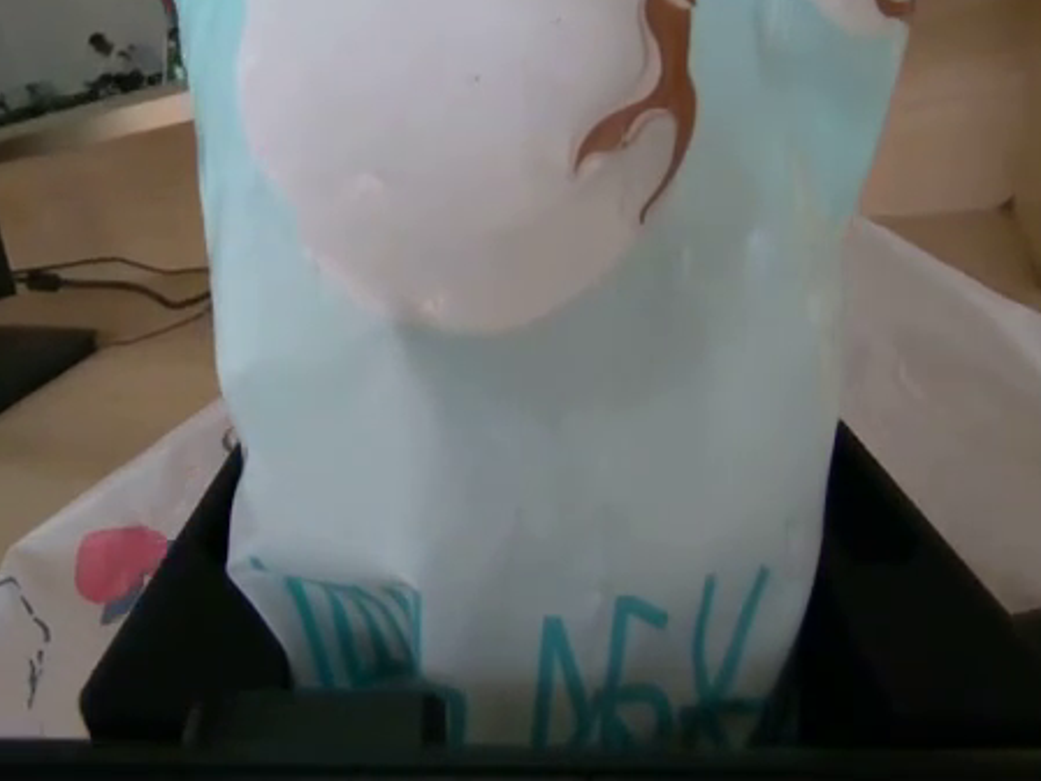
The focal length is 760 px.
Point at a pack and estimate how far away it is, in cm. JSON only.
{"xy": [506, 411], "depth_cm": 6.3}
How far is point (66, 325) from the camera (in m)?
0.645
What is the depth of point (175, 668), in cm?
7.0
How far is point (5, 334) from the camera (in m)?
0.647
